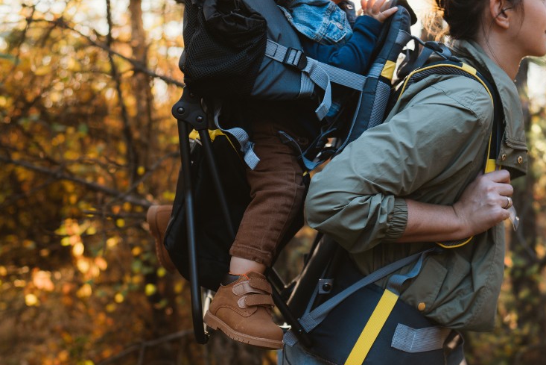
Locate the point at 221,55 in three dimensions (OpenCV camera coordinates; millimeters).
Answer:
(-127, -313, 1528)

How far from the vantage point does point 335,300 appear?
157 cm

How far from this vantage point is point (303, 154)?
1763 millimetres

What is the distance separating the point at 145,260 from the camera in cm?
435

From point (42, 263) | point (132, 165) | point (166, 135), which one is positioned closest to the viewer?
point (132, 165)

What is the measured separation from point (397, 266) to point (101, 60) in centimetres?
378

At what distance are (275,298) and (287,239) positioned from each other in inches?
8.6

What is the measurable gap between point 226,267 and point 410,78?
72cm

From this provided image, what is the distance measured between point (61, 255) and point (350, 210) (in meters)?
7.24

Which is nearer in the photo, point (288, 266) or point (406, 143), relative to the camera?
point (406, 143)

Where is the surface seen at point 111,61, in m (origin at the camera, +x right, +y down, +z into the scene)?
(-0.86, -0.65, 3.33)

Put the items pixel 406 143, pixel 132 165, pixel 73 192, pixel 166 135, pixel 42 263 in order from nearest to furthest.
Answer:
pixel 406 143 < pixel 132 165 < pixel 166 135 < pixel 73 192 < pixel 42 263

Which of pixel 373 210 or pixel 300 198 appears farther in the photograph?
pixel 300 198

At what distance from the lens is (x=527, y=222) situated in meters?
4.43

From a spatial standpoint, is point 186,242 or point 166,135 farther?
point 166,135

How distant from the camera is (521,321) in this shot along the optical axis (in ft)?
14.9

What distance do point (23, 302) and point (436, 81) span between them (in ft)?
18.9

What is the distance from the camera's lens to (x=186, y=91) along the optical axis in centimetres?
168

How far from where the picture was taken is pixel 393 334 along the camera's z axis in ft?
4.95

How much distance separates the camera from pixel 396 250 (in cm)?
155

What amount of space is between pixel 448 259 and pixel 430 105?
1.32ft

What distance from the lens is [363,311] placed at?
153 cm

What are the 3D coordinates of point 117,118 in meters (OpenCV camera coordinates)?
(-1.29, -0.53, 5.19)
